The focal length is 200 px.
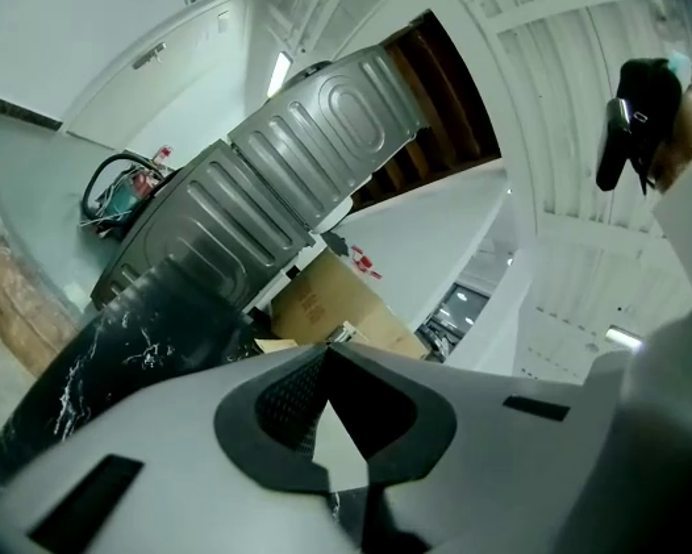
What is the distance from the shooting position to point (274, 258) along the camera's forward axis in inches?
29.12

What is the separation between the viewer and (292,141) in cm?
60.4

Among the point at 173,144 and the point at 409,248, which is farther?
the point at 173,144

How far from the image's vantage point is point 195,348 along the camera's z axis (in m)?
0.250

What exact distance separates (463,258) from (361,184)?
950 mm

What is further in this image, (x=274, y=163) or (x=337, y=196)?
(x=337, y=196)

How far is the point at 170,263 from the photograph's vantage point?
0.332 meters

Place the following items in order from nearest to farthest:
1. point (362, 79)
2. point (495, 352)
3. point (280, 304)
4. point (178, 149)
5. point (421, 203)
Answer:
point (362, 79) < point (280, 304) < point (495, 352) < point (421, 203) < point (178, 149)

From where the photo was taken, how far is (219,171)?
53.5 cm

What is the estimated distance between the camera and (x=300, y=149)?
2.060 ft

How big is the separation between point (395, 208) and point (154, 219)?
7.163 feet

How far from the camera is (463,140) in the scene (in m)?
1.391

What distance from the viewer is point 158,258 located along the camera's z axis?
53.3 cm

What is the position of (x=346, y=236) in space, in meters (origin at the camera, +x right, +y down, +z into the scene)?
(0.013, -0.513, 2.465)

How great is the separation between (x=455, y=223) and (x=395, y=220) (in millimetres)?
683

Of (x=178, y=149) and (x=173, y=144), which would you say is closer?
(x=173, y=144)

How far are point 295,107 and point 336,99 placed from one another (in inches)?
7.11

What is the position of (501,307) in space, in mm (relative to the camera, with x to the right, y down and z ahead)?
(1567, 343, 1774)

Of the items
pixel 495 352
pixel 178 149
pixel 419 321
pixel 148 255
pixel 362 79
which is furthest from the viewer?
pixel 178 149

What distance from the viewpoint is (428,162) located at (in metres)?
1.738

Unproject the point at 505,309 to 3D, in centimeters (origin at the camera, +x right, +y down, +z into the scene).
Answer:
(158.2, 36.6, 173.1)

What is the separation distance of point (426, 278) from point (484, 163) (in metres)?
1.217

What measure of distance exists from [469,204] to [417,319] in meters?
1.086
